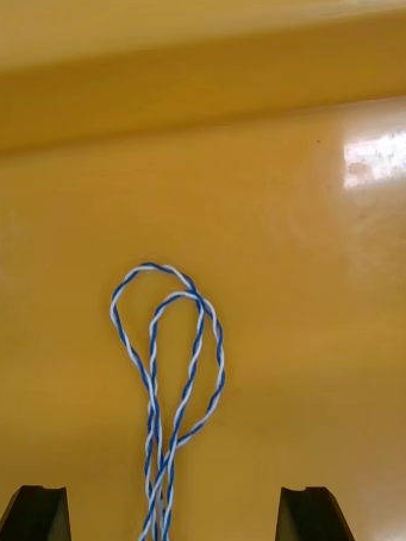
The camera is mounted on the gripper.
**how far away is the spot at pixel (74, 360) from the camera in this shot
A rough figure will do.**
16 cm

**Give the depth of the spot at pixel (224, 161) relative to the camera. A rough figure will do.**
15 cm

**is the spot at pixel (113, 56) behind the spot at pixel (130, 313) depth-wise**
no

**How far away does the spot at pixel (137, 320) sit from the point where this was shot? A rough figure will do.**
16 cm

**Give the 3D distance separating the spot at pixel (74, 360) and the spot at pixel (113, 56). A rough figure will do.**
10 cm

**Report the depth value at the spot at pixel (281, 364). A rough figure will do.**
16 cm

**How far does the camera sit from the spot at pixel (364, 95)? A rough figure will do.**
15 cm

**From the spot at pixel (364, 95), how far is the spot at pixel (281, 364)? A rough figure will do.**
9 cm

